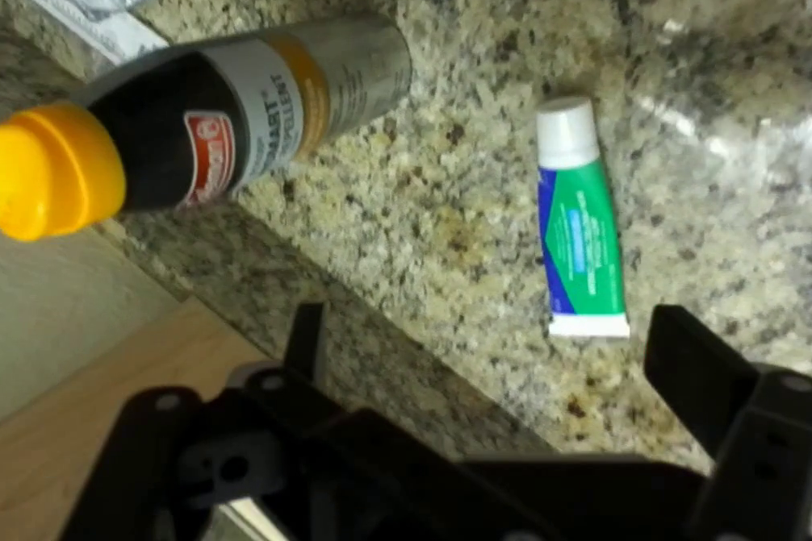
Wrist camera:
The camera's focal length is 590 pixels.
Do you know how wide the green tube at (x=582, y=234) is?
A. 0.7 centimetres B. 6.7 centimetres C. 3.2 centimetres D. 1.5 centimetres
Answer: C
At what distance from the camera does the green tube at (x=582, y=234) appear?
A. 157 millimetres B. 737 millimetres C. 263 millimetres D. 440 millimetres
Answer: C
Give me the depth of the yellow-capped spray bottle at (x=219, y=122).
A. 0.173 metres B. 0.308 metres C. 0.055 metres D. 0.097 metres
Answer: A
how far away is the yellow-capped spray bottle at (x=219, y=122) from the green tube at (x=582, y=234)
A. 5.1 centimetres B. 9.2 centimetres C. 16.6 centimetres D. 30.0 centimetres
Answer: C
